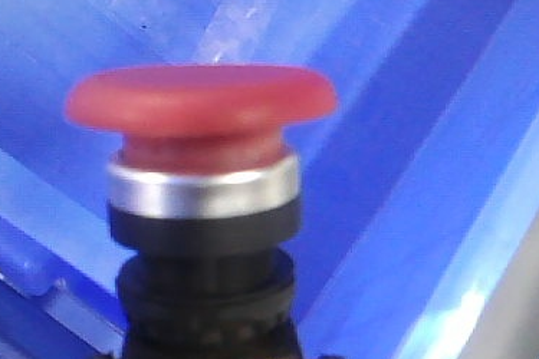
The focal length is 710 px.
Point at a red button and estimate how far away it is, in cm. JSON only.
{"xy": [187, 118], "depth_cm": 9.6}
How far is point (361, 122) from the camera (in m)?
0.42
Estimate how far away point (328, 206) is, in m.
0.40
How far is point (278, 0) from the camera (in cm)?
44.0
